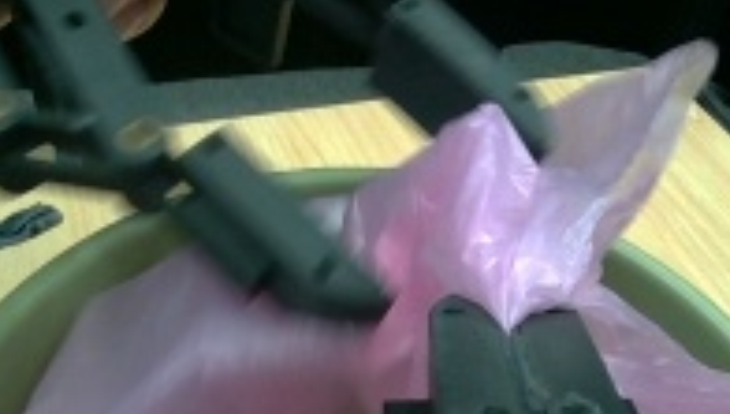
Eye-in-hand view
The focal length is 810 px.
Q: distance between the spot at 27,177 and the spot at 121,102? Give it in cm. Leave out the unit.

2.0

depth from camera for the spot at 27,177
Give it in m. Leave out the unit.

0.138

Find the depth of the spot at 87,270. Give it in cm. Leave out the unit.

22.1

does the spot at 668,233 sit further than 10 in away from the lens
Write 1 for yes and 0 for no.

1

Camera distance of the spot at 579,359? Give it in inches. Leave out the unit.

3.4

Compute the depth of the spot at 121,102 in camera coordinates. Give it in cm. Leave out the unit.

13.7

